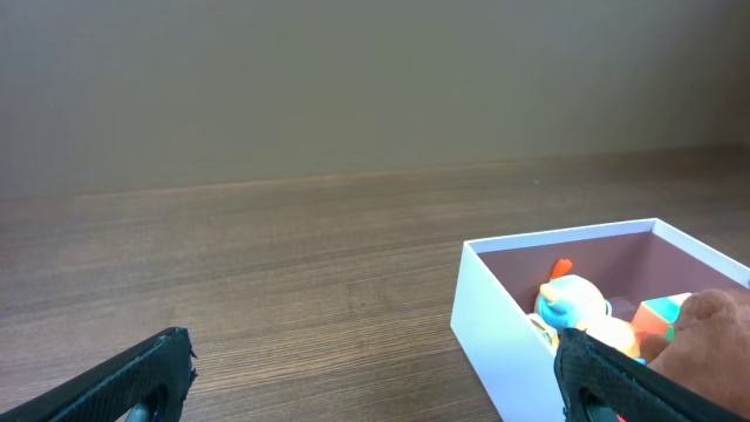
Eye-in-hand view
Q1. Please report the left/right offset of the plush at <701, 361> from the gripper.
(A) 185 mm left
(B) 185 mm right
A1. (B)

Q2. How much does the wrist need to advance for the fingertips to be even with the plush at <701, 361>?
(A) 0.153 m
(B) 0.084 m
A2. (B)

